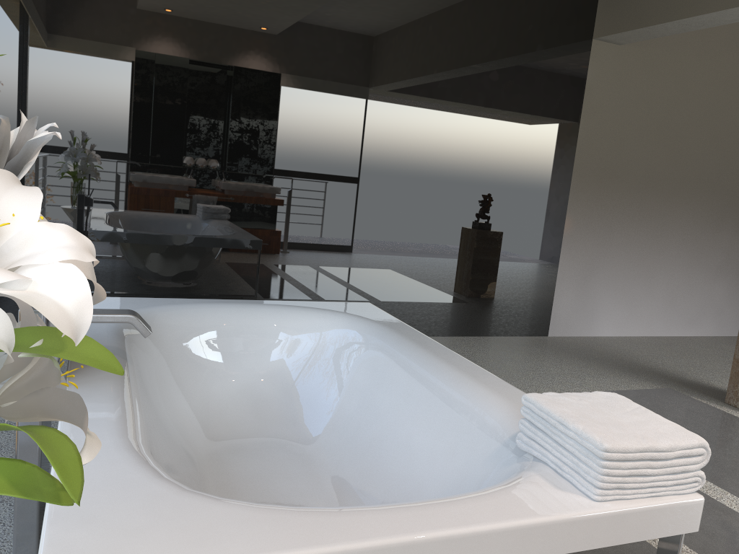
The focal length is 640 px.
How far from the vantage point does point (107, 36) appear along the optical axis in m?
3.58

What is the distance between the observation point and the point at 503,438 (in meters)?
1.77

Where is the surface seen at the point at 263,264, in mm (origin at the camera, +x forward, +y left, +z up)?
(4150, 690, 40)

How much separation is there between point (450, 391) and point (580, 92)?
3.54 m

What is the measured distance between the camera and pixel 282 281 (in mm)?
4223

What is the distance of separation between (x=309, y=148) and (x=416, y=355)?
216 centimetres

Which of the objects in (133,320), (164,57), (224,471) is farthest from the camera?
(164,57)

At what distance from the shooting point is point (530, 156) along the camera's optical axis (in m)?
4.79

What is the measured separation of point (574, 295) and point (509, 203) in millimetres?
1015

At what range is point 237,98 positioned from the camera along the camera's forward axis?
391 cm

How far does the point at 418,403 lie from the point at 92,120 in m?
2.60

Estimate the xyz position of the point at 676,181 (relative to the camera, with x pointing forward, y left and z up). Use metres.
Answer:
(5.39, -2.59, 0.75)

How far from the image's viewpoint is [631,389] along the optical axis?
3.94m

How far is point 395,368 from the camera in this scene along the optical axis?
7.97 feet

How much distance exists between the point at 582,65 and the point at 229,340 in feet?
11.6

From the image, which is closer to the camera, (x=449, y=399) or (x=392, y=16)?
(x=449, y=399)

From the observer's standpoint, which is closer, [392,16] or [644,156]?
[392,16]

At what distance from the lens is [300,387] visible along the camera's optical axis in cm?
276

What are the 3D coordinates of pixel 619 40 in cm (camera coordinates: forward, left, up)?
(479, -187, 172)

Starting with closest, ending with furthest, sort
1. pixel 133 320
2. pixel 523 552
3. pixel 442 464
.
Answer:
pixel 523 552 < pixel 133 320 < pixel 442 464

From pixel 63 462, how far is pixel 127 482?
642 millimetres

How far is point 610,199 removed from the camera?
5149 millimetres

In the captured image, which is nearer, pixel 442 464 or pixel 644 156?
pixel 442 464
